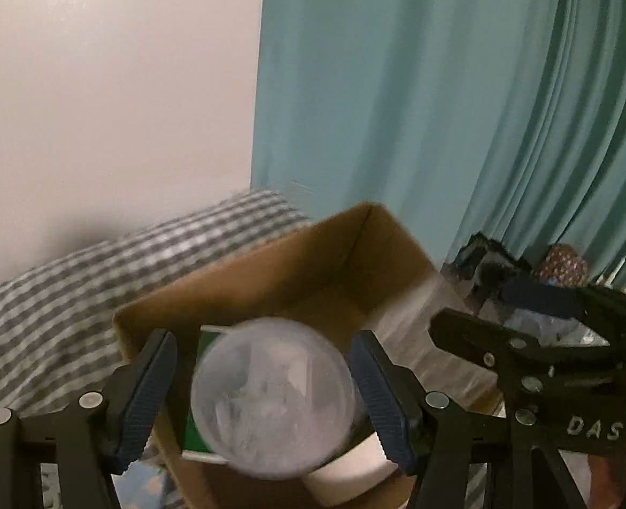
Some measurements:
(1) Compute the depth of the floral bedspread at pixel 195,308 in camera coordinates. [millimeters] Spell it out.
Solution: Not found.
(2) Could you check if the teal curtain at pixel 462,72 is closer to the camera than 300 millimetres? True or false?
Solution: False.
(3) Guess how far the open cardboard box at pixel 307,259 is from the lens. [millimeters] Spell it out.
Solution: Two hundred eighty-nine millimetres.
